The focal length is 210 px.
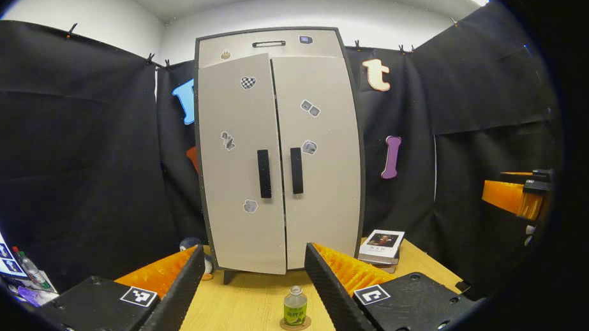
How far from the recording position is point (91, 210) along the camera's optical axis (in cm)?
58.5

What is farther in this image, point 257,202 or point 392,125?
point 392,125

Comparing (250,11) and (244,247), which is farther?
(250,11)

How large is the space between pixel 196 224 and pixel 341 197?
1117 mm

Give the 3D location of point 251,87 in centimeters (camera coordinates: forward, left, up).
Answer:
(51.6, 11.0, 24.3)

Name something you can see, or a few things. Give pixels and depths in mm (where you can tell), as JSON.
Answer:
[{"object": "wooden table", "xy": [242, 314], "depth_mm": 498}, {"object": "round coaster", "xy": [306, 323]}, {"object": "pale cabinet", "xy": [281, 155], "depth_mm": 539}]

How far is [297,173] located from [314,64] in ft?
1.183

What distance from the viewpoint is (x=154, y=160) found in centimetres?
109.4

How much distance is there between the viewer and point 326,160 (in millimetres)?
570

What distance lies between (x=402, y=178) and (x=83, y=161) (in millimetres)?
1712

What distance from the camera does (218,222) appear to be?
0.604 meters

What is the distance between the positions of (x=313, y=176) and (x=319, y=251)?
1.414 feet

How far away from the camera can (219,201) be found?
593 mm

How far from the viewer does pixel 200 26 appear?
1387 mm

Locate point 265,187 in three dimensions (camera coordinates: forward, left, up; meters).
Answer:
(0.537, 0.076, -0.067)

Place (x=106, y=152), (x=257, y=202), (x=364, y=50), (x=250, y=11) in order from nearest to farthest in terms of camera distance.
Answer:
(x=257, y=202) → (x=106, y=152) → (x=364, y=50) → (x=250, y=11)

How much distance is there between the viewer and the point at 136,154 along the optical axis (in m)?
0.932

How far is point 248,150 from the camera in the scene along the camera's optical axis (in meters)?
0.545
